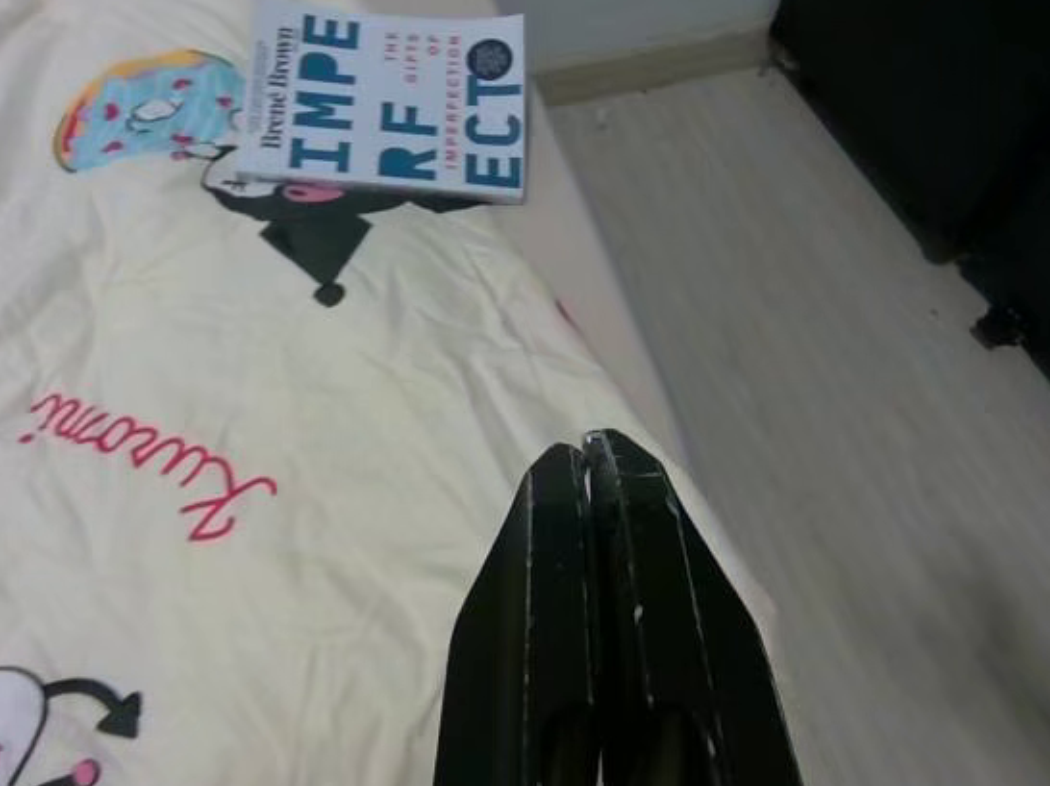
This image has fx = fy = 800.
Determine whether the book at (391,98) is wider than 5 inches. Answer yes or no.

Yes.

